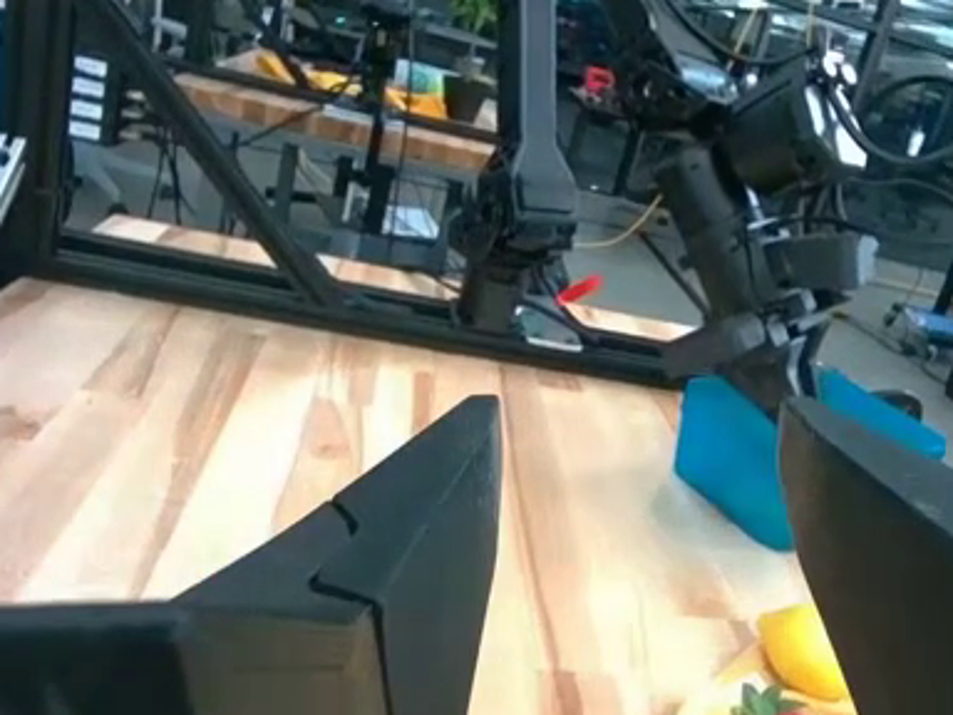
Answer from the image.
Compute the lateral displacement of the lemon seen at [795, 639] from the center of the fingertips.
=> Approximately 9.6 cm right.
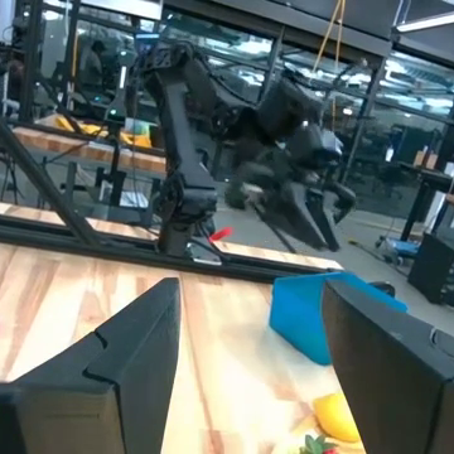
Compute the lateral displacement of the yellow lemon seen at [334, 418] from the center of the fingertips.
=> Approximately 10.0 cm right.
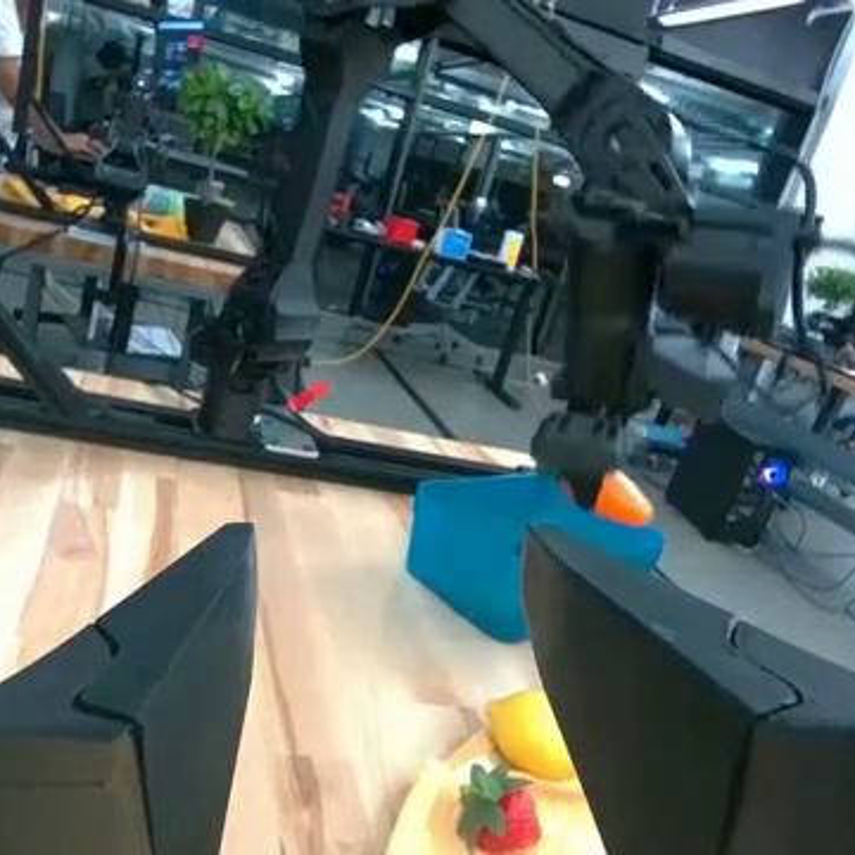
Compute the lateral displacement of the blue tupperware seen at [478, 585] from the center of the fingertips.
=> Approximately 8.8 cm right.
